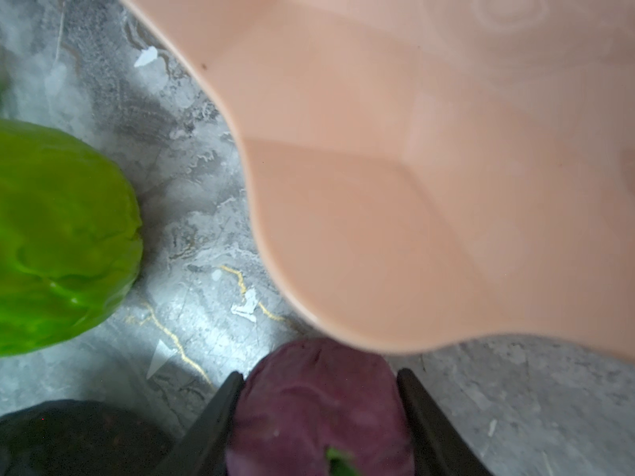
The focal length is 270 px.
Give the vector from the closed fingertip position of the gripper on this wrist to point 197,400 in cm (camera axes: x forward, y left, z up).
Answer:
(2.7, 5.3, -2.1)

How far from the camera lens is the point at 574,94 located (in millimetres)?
91

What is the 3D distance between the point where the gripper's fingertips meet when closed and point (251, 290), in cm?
4.5

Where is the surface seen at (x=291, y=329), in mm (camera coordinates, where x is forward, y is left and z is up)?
(116, 12, -37)

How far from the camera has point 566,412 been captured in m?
0.10

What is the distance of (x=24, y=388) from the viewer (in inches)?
5.34

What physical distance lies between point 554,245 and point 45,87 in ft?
0.71

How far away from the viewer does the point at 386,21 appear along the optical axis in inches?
3.86

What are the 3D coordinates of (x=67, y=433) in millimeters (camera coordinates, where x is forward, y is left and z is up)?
(100, 94, -69)

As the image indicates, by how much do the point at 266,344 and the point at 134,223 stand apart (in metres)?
0.07

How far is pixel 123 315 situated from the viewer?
127mm

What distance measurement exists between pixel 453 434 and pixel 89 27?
0.693ft

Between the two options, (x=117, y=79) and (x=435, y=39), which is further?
(x=117, y=79)

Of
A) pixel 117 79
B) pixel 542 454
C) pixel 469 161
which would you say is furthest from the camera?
pixel 117 79

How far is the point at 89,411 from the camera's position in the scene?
0.11 meters

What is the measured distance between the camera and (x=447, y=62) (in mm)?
100

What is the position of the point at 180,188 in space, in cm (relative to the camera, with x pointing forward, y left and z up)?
(12.2, 6.3, 2.2)

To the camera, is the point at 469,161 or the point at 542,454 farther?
the point at 542,454

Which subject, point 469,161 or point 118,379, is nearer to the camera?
point 469,161

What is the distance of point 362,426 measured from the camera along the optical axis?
71 mm

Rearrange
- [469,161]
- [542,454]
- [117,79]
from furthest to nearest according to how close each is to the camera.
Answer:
[117,79]
[542,454]
[469,161]

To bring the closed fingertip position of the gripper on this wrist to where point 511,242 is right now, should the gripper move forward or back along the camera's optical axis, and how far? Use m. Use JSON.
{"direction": "back", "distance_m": 0.029}

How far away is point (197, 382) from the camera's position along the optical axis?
0.12 metres

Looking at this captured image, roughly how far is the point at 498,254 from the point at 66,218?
12.4cm

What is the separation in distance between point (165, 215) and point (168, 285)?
31mm

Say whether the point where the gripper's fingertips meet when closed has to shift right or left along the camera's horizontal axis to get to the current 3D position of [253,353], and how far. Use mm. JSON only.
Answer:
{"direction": "left", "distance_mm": 27}

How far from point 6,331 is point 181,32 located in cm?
9.5
